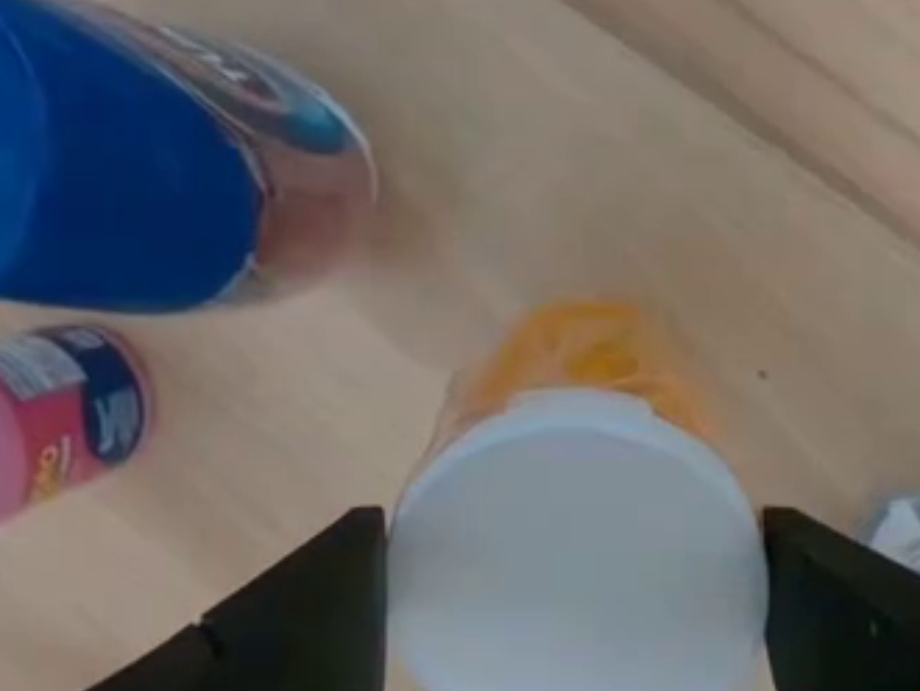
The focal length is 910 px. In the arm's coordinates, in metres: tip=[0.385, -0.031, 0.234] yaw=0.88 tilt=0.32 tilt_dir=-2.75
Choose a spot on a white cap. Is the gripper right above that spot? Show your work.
White cap: at (575, 550)
Where the gripper would land: (581, 542)
Offset right in the picture ≈ 0.000 m
Offset up in the picture ≈ 0.000 m
Picture right, in the arm's axes = (cos(yaw), sin(yaw)) = (cos(0.88), sin(0.88)) = (0.637, 0.771)
Picture up, in the arm's axes = (-sin(yaw), cos(yaw)) = (-0.771, 0.637)
Move = offset right × picture right + offset up × picture up = 0.000 × (0.637, 0.771) + 0.000 × (-0.771, 0.637) = (0.000, 0.000) m
Goal = tip + move = (0.385, -0.031) + (0.000, 0.000) = (0.385, -0.031) m
Distance to move = √(0.000² + 0.000²) = 0.000 m
Lined up (within 0.02 m)? 0.000 < 0.02, so yes
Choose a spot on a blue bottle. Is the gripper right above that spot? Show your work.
Blue bottle: at (93, 160)
Where the gripper would land: (581, 542)
Offset right in the picture ≈ -0.066 m
Offset up in the picture ≈ 0.045 m
Picture right, in the arm's axes = (cos(yaw), sin(yaw)) = (cos(0.88), sin(0.88)) = (0.637, 0.771)
Picture up, in the arm's axes = (-sin(yaw), cos(yaw)) = (-0.771, 0.637)
Move = offset right × picture right + offset up × picture up = -0.066 × (0.637, 0.771) + 0.045 × (-0.771, 0.637) = (-0.077, -0.022) m
Goal = tip + move = (0.385, -0.031) + (-0.077, -0.022) = (0.308, -0.053) m
Distance to move = √((-0.077)² + (-0.022)²) = 0.080 m
Lined up (within 0.02 m)? 0.080 ≥ 0.02, so no
